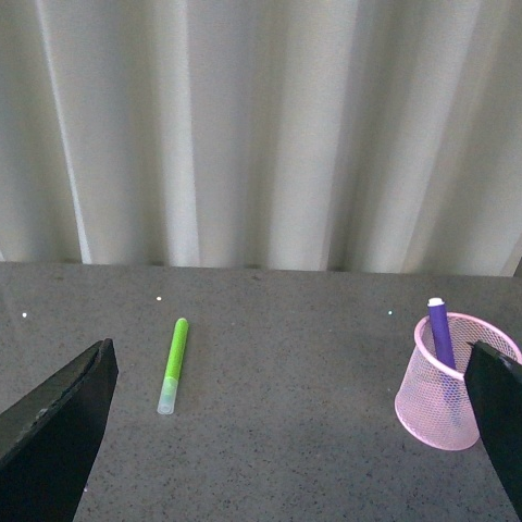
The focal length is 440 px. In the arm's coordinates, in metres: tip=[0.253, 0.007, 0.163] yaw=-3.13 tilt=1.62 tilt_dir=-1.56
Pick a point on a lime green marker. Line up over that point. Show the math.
Lime green marker: pixel (173, 365)
Spot straight below the gripper: below the image
Offset right in the image ≈ -0.080 m
Offset up in the image ≈ 0.281 m
Image right, in the arm's axes = (cos(yaw), sin(yaw)) = (cos(-3.13), sin(-3.13)) = (-1.000, -0.012)
Image up, in the arm's axes = (-sin(yaw), cos(yaw)) = (0.012, -1.000)
Move = offset right × image right + offset up × image up = -0.080 × (-1.000, -0.012) + 0.281 × (0.012, -1.000) = (0.083, -0.280) m
Target = tip + move = (0.253, 0.007) + (0.083, -0.280) = (0.336, -0.273) m
Length of the move = √(0.083² + (-0.280)²) = 0.292 m
Lined up already (within 0.02 m)? 0.292 ≥ 0.02, so no
